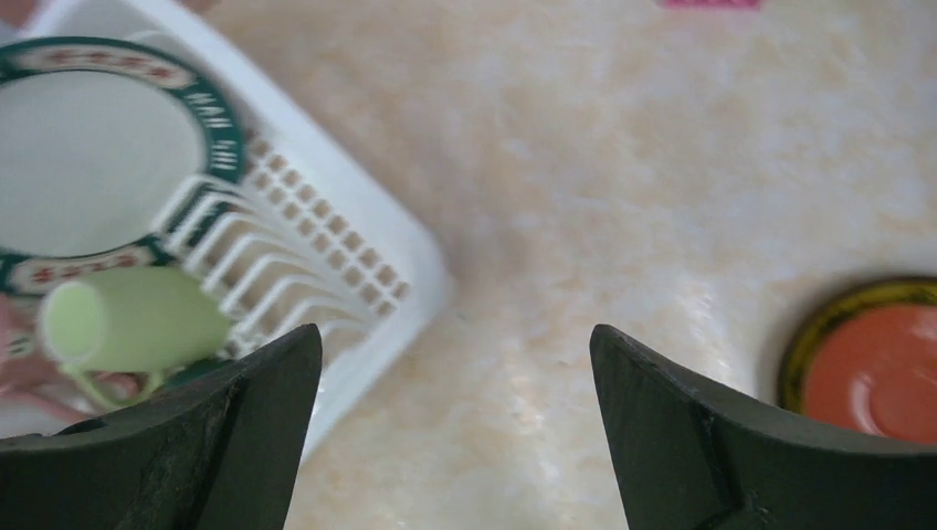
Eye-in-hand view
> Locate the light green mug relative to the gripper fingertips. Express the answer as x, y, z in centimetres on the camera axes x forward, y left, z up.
16.9, 22.2, -1.4
